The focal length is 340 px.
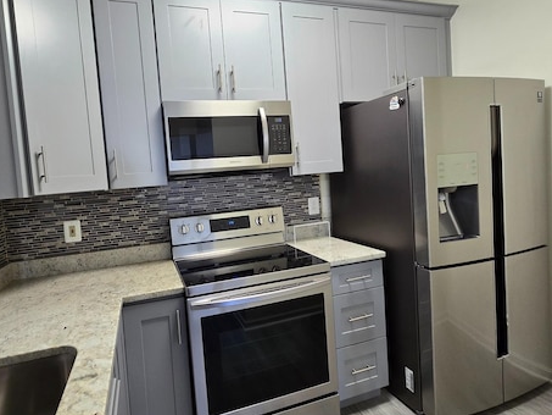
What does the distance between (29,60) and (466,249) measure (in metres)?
2.16

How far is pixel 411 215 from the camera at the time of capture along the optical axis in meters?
1.80

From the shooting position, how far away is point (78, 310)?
4.03 ft

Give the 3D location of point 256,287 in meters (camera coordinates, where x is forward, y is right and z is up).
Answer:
(1.57, -0.10, -0.37)

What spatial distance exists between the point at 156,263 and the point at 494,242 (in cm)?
183

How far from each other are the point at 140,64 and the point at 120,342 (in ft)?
4.25

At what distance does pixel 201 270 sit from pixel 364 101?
4.71 ft

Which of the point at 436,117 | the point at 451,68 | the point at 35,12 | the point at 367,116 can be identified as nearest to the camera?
the point at 35,12

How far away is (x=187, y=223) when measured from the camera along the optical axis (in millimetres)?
1970

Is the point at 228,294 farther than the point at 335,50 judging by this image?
No

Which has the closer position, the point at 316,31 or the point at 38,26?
the point at 38,26

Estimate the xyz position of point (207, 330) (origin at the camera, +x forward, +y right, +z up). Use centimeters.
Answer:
(150, -31, -55)

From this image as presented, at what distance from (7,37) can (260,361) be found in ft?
5.66

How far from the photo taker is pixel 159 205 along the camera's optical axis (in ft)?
6.42

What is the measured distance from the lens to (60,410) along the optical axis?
0.68 meters

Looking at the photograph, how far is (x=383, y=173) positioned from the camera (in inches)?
76.9

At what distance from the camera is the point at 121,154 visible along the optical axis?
1615 millimetres

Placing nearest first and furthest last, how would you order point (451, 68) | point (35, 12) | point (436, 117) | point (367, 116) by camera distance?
point (35, 12), point (436, 117), point (367, 116), point (451, 68)

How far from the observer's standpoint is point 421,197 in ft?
5.67

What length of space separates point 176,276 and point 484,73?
7.63ft

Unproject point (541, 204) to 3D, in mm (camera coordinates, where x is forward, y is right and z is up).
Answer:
(2032, 1459, 23)

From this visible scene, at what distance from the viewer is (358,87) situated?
7.17 feet

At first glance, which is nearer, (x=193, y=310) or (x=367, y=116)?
(x=193, y=310)
